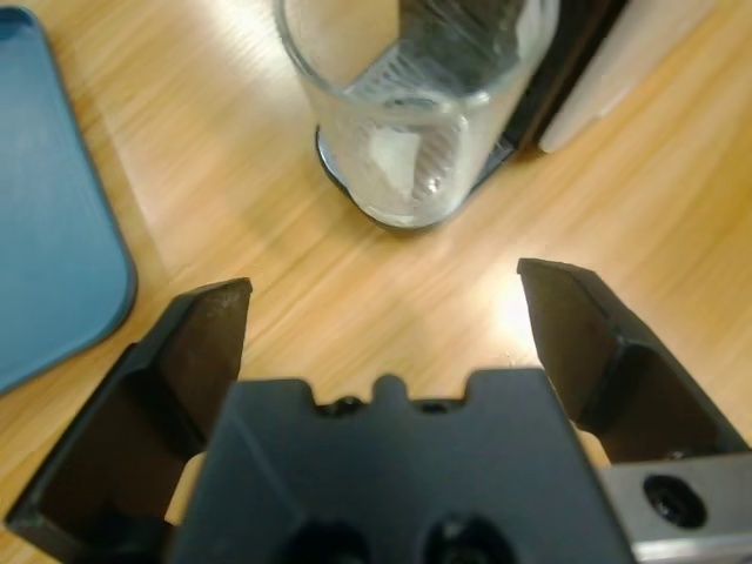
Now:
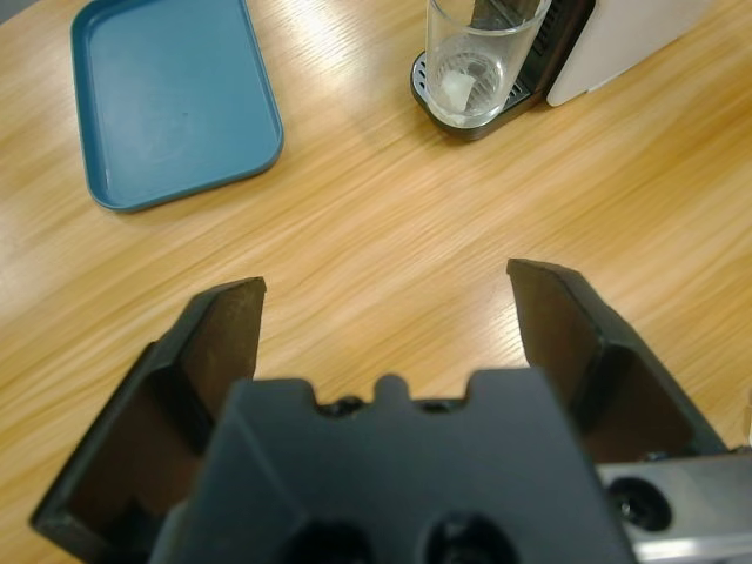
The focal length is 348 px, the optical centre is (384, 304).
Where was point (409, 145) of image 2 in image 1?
[338, 246]
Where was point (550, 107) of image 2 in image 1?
[545, 153]
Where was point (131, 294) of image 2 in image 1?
out of view
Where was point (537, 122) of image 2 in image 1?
[529, 179]
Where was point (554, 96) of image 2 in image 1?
[550, 142]
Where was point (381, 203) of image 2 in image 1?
[309, 351]
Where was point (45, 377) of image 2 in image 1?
out of view
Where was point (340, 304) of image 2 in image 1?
hidden
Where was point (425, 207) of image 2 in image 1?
[379, 346]
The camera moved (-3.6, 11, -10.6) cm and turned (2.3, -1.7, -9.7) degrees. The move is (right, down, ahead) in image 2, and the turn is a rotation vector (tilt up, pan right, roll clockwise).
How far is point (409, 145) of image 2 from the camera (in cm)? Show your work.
Match in image 1: (338, 246)
Lens distortion: small
With the camera's turn undone = (338, 246) rotated by (-2.3, 1.7, 9.7) degrees = (358, 254)
Disparity in y = 254 − 145 = 109 px
Pixels from centre = 254 − 304 = -50 px
Depth = (focal length × move down − pixels from centre × move ahead) / disparity = (348 × 11 − (-50) × (-10.6)) / 109 = (3828 − 530) / 109 = 3298 / 109 = 30.3 cm
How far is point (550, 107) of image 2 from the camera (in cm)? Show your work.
Match in image 1: (545, 153)
Lens distortion: small
With the camera's turn undone = (545, 153) rotated by (-2.3, 1.7, 9.7) degrees = (577, 197)
Disparity in y = 197 − 107 = 90 px
Pixels from centre = 197 − 304 = -107 px
Depth = (focal length × move down − pixels from centre × move ahead) / disparity = (348 × 11 − (-107) × (-10.6)) / 90 = (3828 − 1134.2) / 90 = 2693.8 / 90 = 29.9 cm
